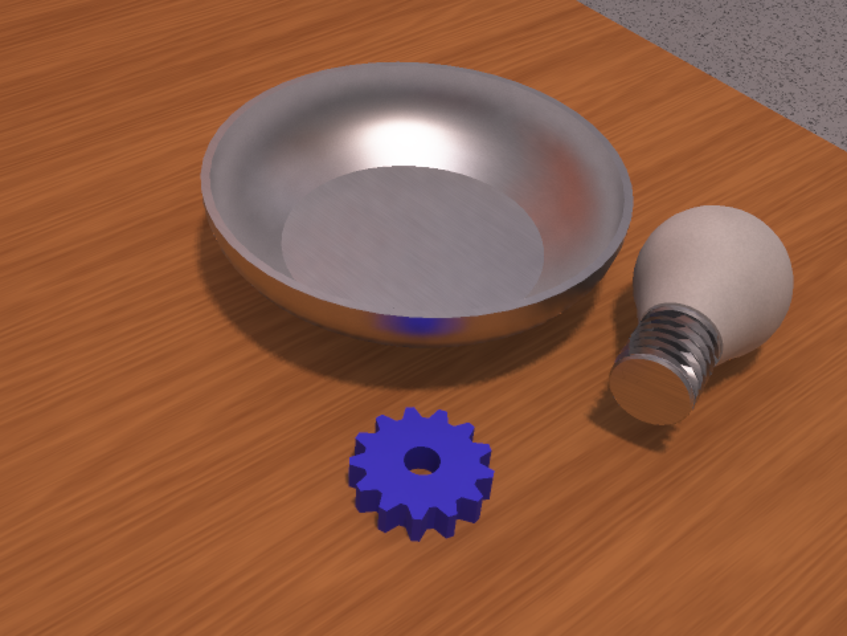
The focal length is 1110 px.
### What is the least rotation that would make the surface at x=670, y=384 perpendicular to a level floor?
0 deg

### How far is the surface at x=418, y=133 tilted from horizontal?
38 deg

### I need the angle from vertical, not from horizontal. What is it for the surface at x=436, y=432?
90 deg

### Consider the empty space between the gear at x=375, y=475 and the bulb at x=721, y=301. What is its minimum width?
4 centimetres

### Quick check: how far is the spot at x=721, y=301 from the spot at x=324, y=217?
14 centimetres

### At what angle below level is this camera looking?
43 deg

